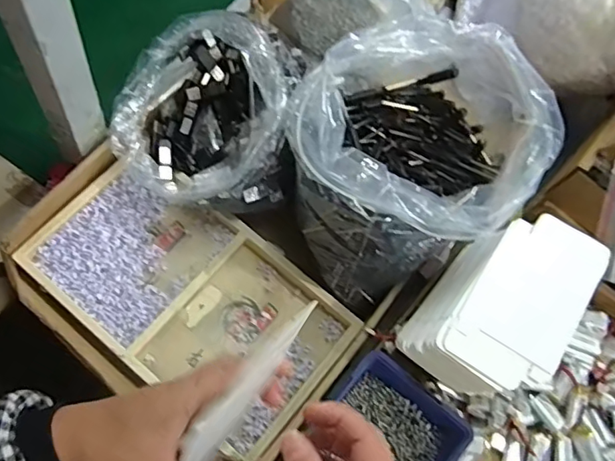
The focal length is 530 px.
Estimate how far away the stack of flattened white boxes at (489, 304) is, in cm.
50.9
